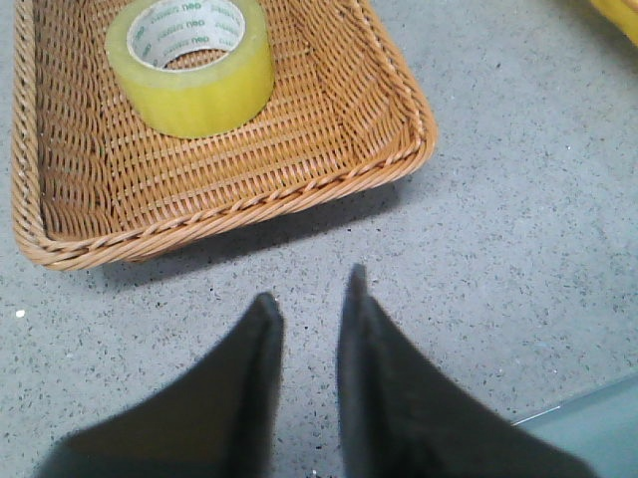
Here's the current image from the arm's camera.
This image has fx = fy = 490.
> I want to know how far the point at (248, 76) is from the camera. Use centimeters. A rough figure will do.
33 cm.
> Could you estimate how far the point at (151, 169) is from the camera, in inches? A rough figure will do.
14 in.
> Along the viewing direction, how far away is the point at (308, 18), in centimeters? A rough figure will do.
40 cm.
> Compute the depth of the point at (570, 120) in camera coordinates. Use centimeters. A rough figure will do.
37 cm.
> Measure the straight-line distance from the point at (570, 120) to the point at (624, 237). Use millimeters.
100 mm.
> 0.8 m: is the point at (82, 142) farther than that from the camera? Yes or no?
No.
